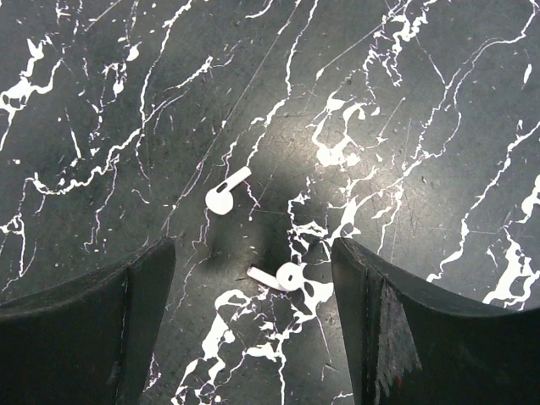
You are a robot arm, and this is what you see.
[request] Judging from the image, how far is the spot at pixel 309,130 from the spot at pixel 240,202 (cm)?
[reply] Somewhere around 5.9 centimetres.
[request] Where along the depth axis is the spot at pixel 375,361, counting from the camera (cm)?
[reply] Roughly 9.3 centimetres.
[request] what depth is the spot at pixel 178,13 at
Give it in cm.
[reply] Roughly 19.7 centimetres from the viewpoint.
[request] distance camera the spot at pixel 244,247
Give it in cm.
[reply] The spot at pixel 244,247 sits about 20.5 centimetres away.
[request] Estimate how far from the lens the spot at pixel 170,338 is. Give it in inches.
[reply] It's roughly 8.4 inches from the lens.
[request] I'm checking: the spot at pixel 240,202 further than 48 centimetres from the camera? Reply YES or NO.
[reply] NO.
